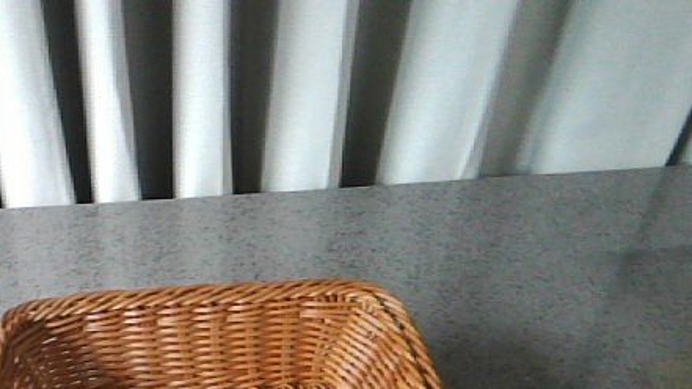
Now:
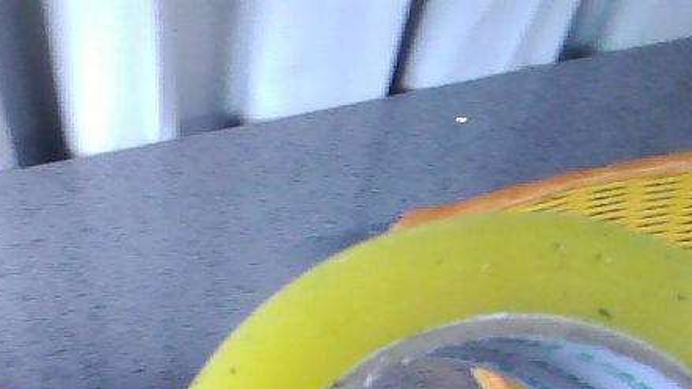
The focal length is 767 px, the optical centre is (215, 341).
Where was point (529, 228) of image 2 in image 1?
out of view
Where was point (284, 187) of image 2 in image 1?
[574, 216]
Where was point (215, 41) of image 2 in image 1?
[520, 99]
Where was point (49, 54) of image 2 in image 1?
[387, 95]
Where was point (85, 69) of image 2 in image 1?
[416, 106]
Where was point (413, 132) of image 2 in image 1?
out of view
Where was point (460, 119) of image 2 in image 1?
out of view
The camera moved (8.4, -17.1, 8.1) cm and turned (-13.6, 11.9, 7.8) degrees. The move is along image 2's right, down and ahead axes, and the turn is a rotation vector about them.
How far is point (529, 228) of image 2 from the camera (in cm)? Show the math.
Same point in image 1: out of view, so can't triangulate
Estimated depth: about 9.9 cm
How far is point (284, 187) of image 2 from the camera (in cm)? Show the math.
Same point in image 1: (574, 216)
Lens distortion: small
Without the rotation = (574, 216) rotated by (13.6, -11.9, -7.8) degrees = (381, -4)
Shift in y = -4 - 187 = -191 px
Pixels from centre = -4 - 341 = -345 px
Depth = (focal length * move down - pixels from centre * move ahead) / shift = (767 * (-17.1) - (-345) * 8.1) / (-191) = (-13115.7 - (-2794.5)) / (-191) = -10321.2 / (-191) = 54.0 cm
